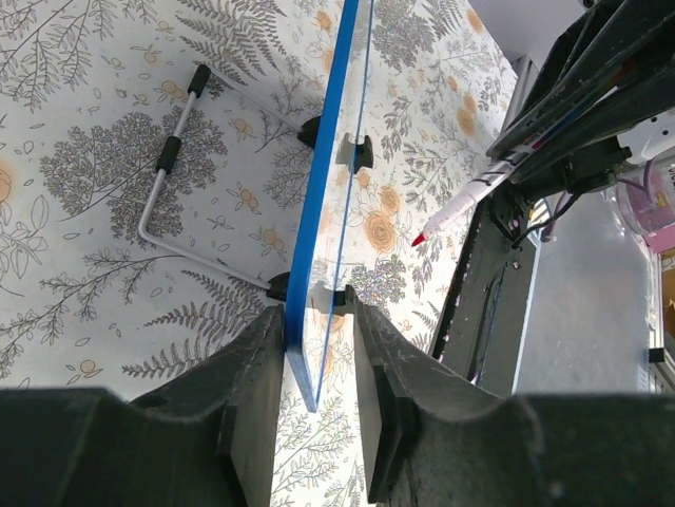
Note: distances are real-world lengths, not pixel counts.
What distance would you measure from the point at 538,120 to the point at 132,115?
10.05 inches

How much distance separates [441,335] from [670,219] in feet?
2.348

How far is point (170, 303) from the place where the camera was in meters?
0.292

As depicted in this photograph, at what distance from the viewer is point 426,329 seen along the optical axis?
45.0cm

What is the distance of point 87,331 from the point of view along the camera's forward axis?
257 mm

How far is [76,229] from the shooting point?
0.266m

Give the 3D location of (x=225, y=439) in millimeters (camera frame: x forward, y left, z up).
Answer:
(60, 15, -25)

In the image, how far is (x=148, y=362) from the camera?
274mm

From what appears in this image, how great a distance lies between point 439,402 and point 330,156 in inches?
3.92

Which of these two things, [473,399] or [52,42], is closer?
[473,399]

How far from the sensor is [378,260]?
0.429 meters

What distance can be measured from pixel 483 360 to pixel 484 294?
78 mm

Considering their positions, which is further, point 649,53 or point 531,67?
point 531,67

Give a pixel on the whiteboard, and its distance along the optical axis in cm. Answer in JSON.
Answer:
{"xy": [317, 191], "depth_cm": 14.7}

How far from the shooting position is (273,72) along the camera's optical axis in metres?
0.404

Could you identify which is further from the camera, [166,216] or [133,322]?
[166,216]

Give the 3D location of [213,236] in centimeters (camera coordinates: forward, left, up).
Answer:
(32.5, 8.9, 1.2)

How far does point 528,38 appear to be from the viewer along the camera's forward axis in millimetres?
799
